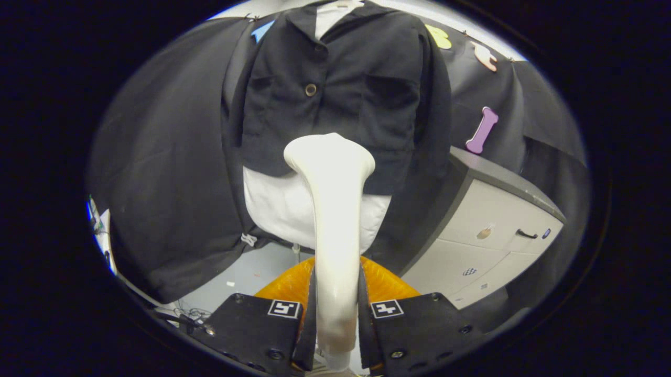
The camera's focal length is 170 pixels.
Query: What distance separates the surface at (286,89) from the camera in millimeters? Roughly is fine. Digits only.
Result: 240
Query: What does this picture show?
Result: A robot gripper holds a white handheld tool, probably a garment steamer, in front of a dark jacket hanging against black cloth.
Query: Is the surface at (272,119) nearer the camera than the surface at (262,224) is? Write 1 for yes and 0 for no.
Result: 1
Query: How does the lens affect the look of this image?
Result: It is a wide fisheye view, with curved edges and black corners around the scene.
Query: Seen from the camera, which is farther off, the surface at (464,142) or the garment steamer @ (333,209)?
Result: surface at (464,142)
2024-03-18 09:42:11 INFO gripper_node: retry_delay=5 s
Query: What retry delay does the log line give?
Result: 5 s
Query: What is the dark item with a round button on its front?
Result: A jacket
